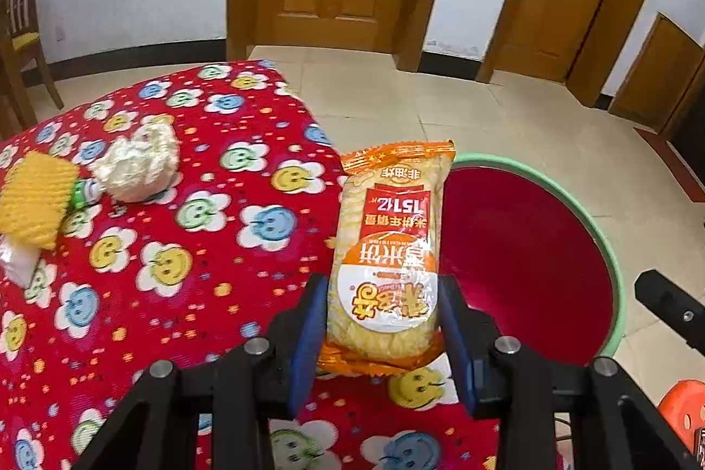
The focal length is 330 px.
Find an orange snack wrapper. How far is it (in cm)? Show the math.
Pixel: (383, 290)
Edge pixels: (334, 254), (438, 260)
Apparent size = √((438 − 334)² + (260 − 254)²) = 104 px
Real size ≈ 3.7 cm
Distance from the camera = focal length × real size ÷ apparent size = 330 × 3.7 ÷ 104 = 11.7 cm
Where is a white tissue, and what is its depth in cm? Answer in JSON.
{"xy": [139, 167], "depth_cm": 16.7}
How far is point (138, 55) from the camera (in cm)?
127.0
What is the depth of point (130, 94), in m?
0.28
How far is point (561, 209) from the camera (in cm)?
32.4
